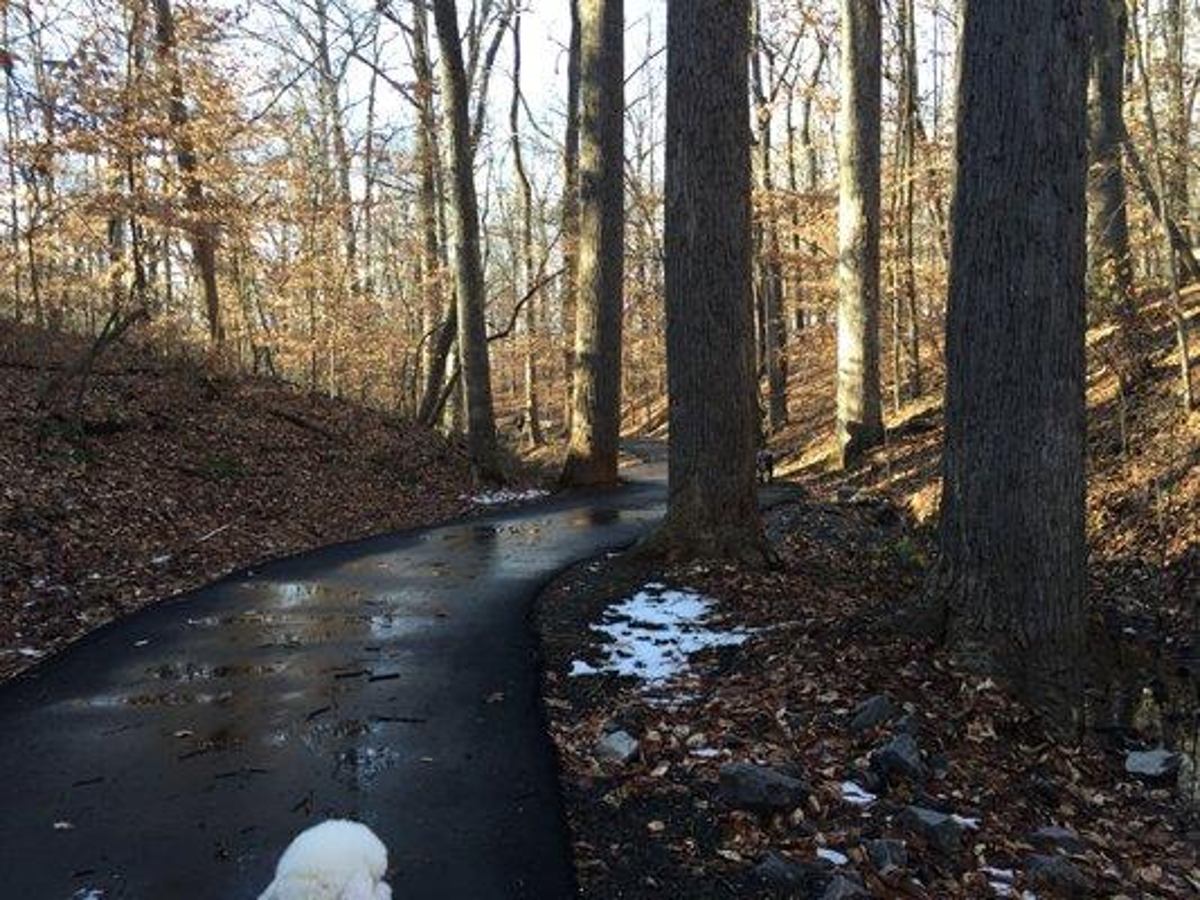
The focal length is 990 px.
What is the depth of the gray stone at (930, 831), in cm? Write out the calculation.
Edge pixels: (902, 809), (962, 845)
True size ≈ 31.4 cm
Apparent size = √((962 − 902)² + (845 − 809)²) = 70 px
Depth = focal length × true size ÷ apparent size = 990 × 31.4 ÷ 70 = 444.1 cm
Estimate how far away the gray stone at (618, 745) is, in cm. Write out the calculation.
Edge pixels: (596, 746), (639, 746)
True size ≈ 22.2 cm
Apparent size = 639 − 596 = 43 px
Depth = focal length × true size ÷ apparent size = 990 × 22.2 ÷ 43 = 511.1 cm
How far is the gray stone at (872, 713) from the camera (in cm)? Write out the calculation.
Edge pixels: (851, 728), (892, 700)
True size ≈ 27.3 cm
Apparent size = √((892 − 851)² + (728 − 700)²) = 50 px
Depth = focal length × true size ÷ apparent size = 990 × 27.3 ÷ 50 = 540.5 cm
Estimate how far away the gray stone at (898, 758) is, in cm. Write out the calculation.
Edge pixels: (870, 761), (925, 762)
True size ≈ 27.9 cm
Apparent size = √((925 − 870)² + (762 − 761)²) = 55 px
Depth = focal length × true size ÷ apparent size = 990 × 27.9 ÷ 55 = 502.2 cm
